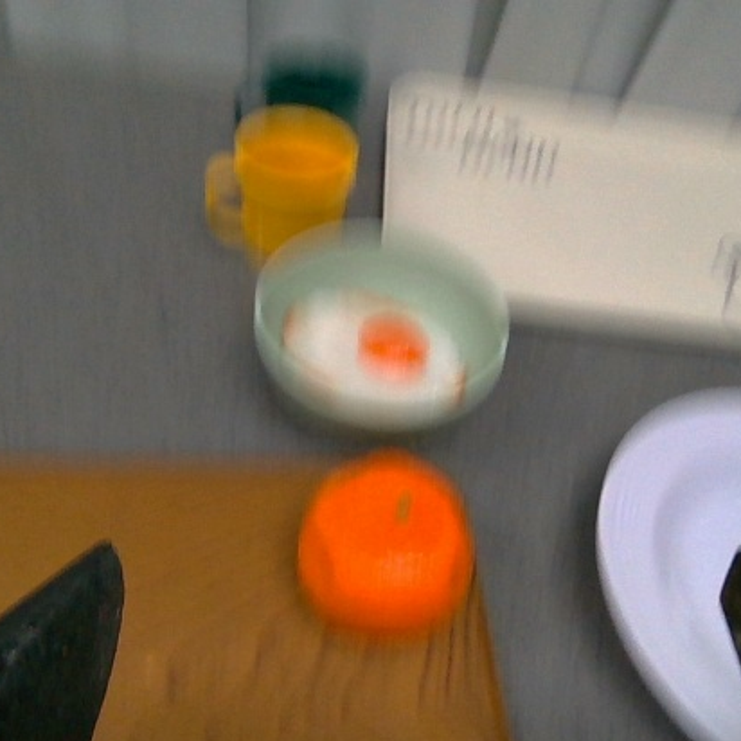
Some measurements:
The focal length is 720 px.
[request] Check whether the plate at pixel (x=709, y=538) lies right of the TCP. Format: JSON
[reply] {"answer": true}
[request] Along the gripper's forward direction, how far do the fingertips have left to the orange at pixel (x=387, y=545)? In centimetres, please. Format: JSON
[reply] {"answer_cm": 14.7}
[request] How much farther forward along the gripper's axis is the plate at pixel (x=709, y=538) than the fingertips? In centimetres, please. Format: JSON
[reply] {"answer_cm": 22.2}
